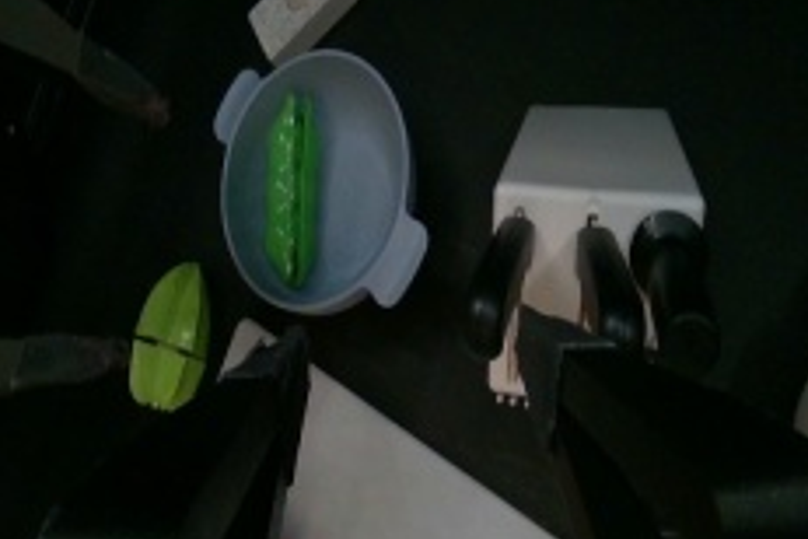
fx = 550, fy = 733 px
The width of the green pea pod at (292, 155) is 3 centimeters.
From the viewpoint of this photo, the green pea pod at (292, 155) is 36 centimeters away.
